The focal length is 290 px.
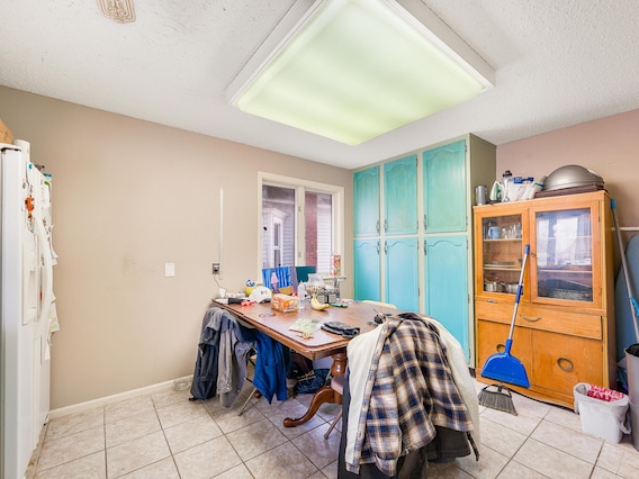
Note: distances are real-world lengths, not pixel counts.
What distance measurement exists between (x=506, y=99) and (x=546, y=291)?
5.50ft

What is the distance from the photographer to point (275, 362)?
2072 millimetres

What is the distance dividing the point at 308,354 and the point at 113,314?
76.3 inches

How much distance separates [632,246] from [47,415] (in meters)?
4.80

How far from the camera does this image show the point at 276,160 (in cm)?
347

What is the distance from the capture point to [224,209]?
3049mm

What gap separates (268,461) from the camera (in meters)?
1.73

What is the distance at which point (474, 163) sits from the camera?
2970 mm

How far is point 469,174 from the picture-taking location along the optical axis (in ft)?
9.61

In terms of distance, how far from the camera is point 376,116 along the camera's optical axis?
2250mm

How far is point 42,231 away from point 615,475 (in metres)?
3.48

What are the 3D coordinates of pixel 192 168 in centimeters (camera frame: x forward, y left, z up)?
(287, 126, 71)

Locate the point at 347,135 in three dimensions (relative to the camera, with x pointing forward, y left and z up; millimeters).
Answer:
(2576, -248, 932)

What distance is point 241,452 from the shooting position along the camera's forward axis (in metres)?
1.81

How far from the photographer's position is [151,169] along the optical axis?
2.65 meters

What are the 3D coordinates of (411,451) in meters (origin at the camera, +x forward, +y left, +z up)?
(1.23, -0.39, -0.91)

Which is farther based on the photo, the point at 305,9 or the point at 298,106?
the point at 298,106

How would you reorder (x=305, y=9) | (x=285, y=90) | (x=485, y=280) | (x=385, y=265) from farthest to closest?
(x=385, y=265), (x=485, y=280), (x=285, y=90), (x=305, y=9)

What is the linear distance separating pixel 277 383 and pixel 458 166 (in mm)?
2682

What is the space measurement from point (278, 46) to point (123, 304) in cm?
237

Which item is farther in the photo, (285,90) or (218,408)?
(218,408)

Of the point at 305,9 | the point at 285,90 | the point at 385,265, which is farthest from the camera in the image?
the point at 385,265

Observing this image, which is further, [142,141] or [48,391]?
[142,141]
